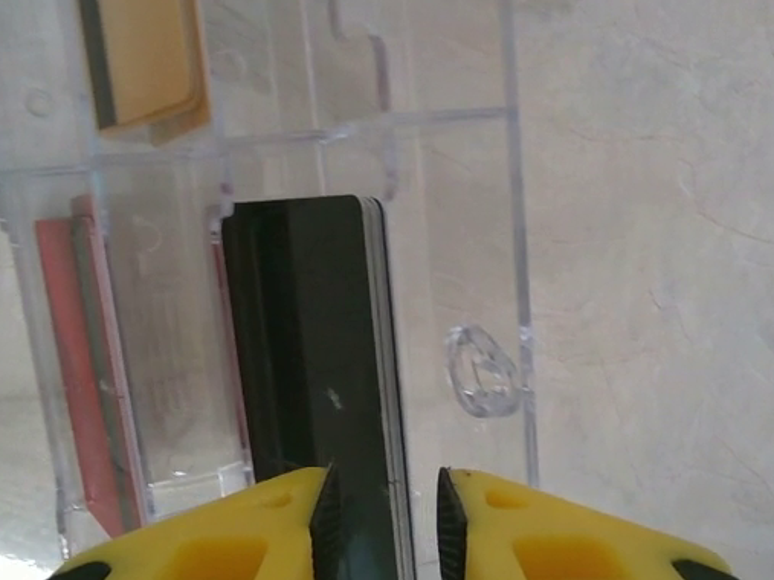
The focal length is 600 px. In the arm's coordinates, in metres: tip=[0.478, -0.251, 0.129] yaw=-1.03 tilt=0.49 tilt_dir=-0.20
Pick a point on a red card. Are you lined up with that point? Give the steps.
Red card: pixel (66, 348)
Where the gripper would land: (382, 490)
Gap right in the picture ≈ -0.060 m
Gap up in the picture ≈ 0.007 m
Picture right, in the arm's axes = (cos(yaw), sin(yaw)) = (cos(-1.03), sin(-1.03)) = (0.515, -0.857)
Picture up, in the arm's axes = (-sin(yaw), cos(yaw)) = (0.857, 0.515)
Move = gap right × picture right + gap up × picture up = -0.060 × (0.515, -0.857) + 0.007 × (0.857, 0.515) = (-0.025, 0.055) m
Target = tip + move = (0.478, -0.251) + (-0.025, 0.055) = (0.453, -0.196) m
Length of the move = √((-0.025)² + 0.055²) = 0.060 m
Lined up (within 0.02 m)? 0.060 ≥ 0.02, so no
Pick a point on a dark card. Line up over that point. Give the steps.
Dark card: pixel (310, 348)
Where the gripper would land: (382, 490)
Gap right in the picture ≈ -0.008 m
Gap up in the picture ≈ 0.020 m
Picture right, in the arm's axes = (cos(yaw), sin(yaw)) = (cos(-1.03), sin(-1.03)) = (0.515, -0.857)
Picture up, in the arm's axes = (-sin(yaw), cos(yaw)) = (0.857, 0.515)
Move = gap right × picture right + gap up × picture up = -0.008 × (0.515, -0.857) + 0.020 × (0.857, 0.515) = (0.013, 0.017) m
Target = tip + move = (0.478, -0.251) + (0.013, 0.017) = (0.491, -0.234) m
Length of the move = √(0.013² + 0.017²) = 0.021 m
Lined up before moving (within 0.02 m)? 0.021 ≥ 0.02, so no
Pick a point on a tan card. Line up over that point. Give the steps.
Tan card: pixel (142, 12)
Where the gripper would land: (382, 490)
Gap right in the picture ≈ -0.034 m
Gap up in the picture ≈ 0.083 m
Picture right, in the arm's axes = (cos(yaw), sin(yaw)) = (cos(-1.03), sin(-1.03)) = (0.515, -0.857)
Picture up, in the arm's axes = (-sin(yaw), cos(yaw)) = (0.857, 0.515)
Move = gap right × picture right + gap up × picture up = -0.034 × (0.515, -0.857) + 0.083 × (0.857, 0.515) = (0.054, 0.072) m
Target = tip + move = (0.478, -0.251) + (0.054, 0.072) = (0.532, -0.179) m
Length of the move = √(0.054² + 0.072²) = 0.090 m
Lined up before moving (within 0.02 m)? 0.090 ≥ 0.02, so no
